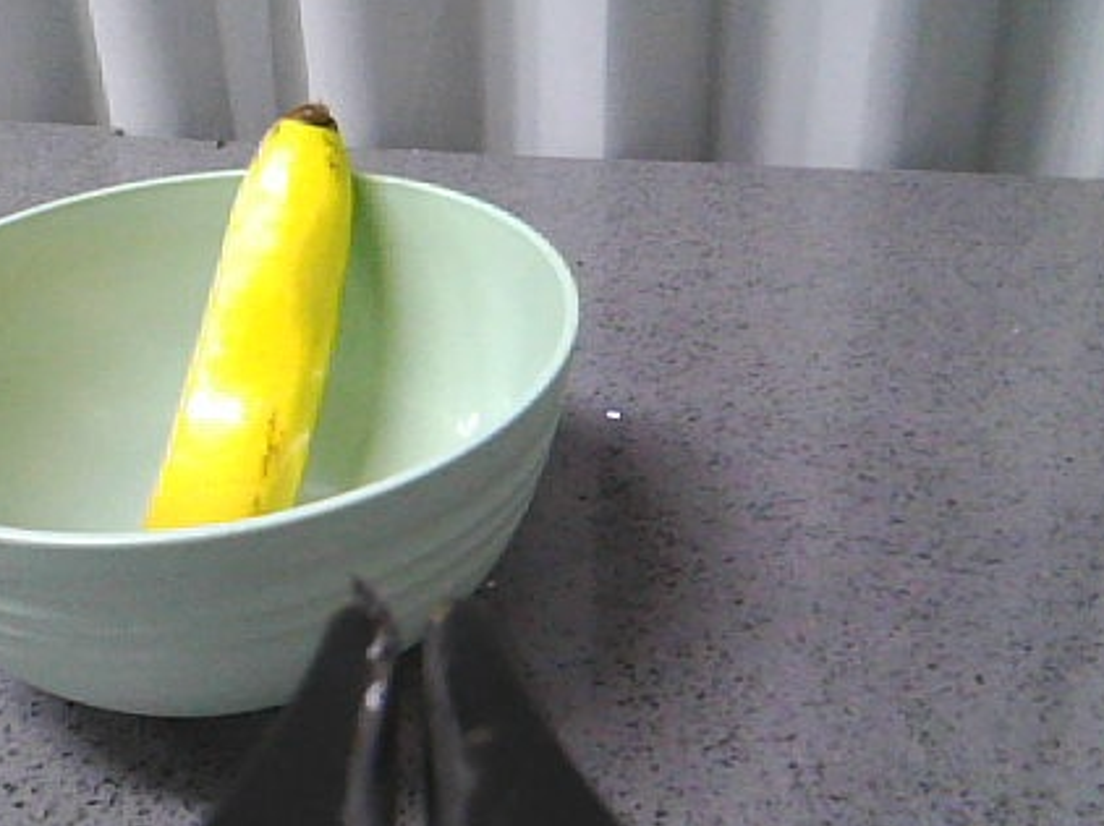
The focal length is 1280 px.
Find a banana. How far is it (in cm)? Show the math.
Position in the image: (257, 377)
Opposite edges: (206, 308), (332, 343)
Size in the image = √((332 - 206)² + (343 - 308)²) = 131 px
Actual size ≈ 3.8 cm
Distance from the camera = focal length × actual size / size in the image = 1280 × 3.8 / 131 = 37.1 cm
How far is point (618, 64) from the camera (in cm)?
65.5
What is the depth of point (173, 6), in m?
0.725
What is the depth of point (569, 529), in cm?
39.9
